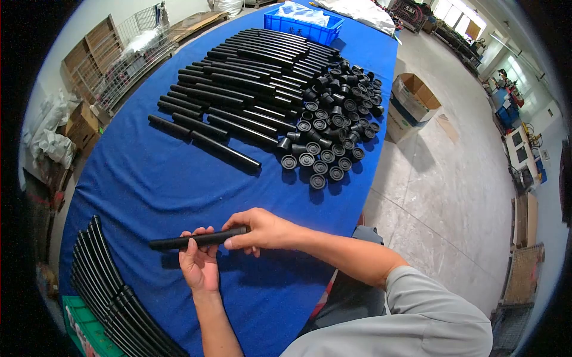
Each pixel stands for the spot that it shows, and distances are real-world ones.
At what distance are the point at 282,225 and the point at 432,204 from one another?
1391 millimetres

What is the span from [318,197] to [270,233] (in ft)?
0.574

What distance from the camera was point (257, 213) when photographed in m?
0.303

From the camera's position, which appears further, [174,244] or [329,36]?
[329,36]

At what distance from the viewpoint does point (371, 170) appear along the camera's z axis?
467 millimetres

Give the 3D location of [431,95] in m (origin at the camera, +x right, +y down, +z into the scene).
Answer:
(1.023, -0.645, 0.977)

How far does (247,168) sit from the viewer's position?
428 mm

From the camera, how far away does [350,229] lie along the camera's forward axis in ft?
1.341

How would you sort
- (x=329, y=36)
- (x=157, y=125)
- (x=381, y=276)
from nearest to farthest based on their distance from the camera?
(x=381, y=276) → (x=157, y=125) → (x=329, y=36)

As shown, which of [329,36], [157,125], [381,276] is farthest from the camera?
[329,36]

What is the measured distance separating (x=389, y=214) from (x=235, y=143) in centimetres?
109.4

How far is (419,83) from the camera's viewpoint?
1.020m

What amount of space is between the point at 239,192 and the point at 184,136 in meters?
0.231

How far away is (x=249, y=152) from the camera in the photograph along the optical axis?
0.438 meters

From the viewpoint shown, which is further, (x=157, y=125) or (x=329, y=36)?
(x=329, y=36)

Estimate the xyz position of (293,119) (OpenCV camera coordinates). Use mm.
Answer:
(-7, -164, 467)

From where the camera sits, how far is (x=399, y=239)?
1.055 meters

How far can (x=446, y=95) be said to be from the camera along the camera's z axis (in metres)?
1.536

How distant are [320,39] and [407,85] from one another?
30.18 inches

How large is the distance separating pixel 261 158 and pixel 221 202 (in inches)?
5.65

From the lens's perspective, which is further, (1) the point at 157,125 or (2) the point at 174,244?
(1) the point at 157,125

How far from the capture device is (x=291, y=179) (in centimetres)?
43.3

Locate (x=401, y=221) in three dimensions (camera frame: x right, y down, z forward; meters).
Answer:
(0.738, 0.282, 1.103)
